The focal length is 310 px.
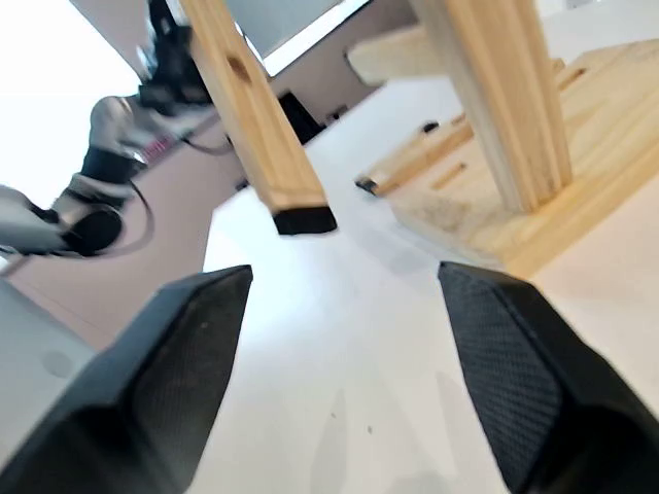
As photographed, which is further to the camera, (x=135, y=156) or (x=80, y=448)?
(x=135, y=156)

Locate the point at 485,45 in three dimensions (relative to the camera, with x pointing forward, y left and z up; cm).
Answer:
(13.1, -6.3, 9.1)

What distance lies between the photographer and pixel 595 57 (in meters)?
0.275

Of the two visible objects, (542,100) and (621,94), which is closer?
(542,100)

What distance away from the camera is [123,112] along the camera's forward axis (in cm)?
34.6

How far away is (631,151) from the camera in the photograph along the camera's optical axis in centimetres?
17.5

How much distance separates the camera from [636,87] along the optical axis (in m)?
0.211

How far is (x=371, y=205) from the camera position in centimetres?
37.4

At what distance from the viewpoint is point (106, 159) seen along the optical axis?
0.367m

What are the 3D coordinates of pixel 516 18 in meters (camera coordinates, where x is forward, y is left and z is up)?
(0.129, -0.075, 0.101)

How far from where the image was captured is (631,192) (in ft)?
0.597

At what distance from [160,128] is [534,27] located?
362mm

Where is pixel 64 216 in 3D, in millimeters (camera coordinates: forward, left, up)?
(375, 324, 55)

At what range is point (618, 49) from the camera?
0.856ft

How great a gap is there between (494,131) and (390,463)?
0.171 meters

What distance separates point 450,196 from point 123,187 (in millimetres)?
389

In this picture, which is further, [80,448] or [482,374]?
[482,374]

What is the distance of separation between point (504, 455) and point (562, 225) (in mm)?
156

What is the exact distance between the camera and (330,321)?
26.3 centimetres

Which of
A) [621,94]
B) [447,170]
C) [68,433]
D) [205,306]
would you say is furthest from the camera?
[447,170]

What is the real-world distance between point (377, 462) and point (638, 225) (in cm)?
18.8

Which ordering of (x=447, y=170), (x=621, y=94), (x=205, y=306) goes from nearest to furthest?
1. (x=205, y=306)
2. (x=621, y=94)
3. (x=447, y=170)

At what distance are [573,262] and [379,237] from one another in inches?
6.55
